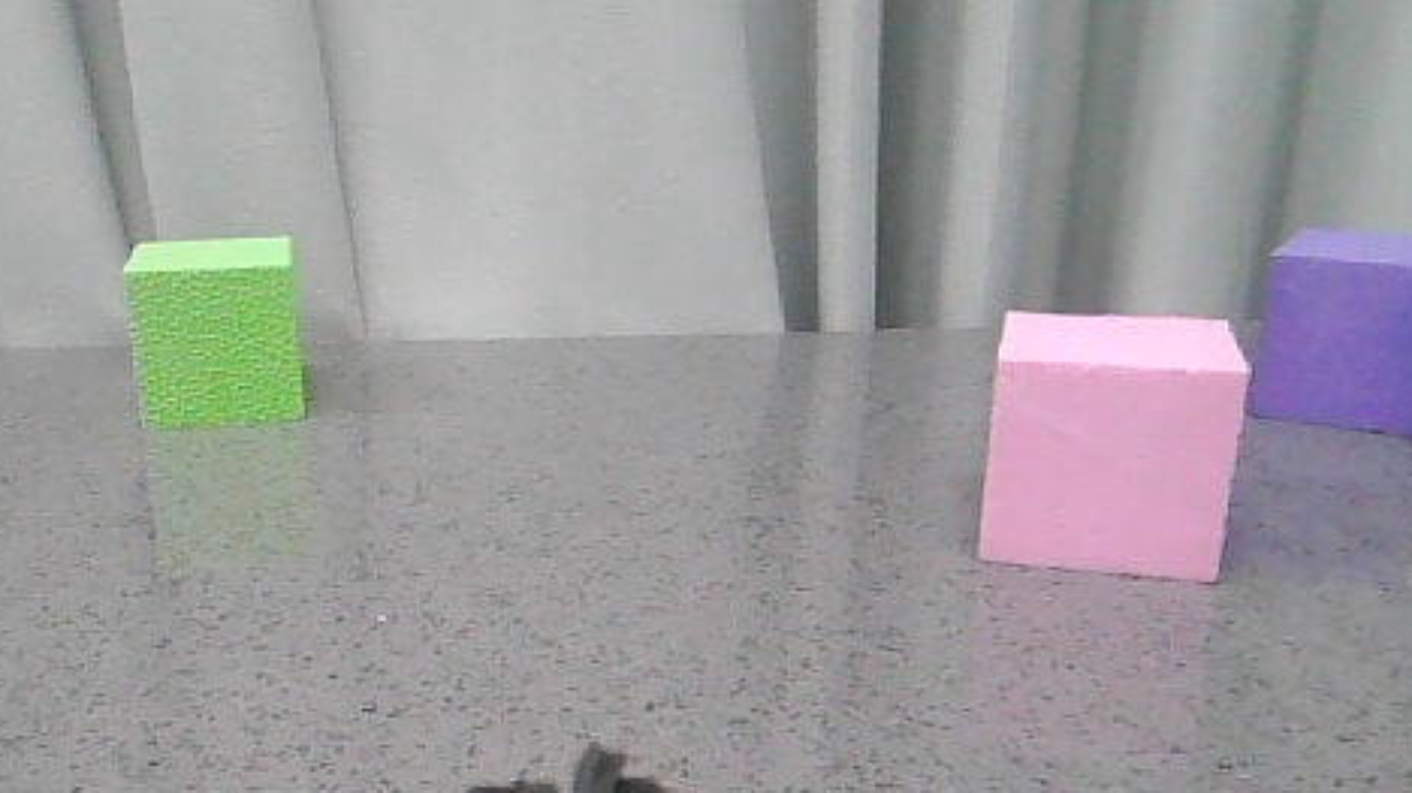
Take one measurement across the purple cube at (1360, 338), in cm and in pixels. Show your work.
True size ~ 7.2 cm
Endpoints: (1347, 426), (1377, 233)
Size in the image = sqrt((1377 - 1347)**2 + (426 - 233)**2) = 195 px
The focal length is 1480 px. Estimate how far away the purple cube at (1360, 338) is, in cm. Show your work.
Distance = focal length * true size / size in the image = 1480 * 7.2 / 195 = 54.6 cm
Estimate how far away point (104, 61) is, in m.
0.658
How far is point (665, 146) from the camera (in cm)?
66.8
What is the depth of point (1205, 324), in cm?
43.3
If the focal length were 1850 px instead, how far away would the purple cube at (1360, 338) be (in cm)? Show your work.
Distance = focal length * true size / size in the image = 1850 * 7.2 / 195 = 68.3 cm
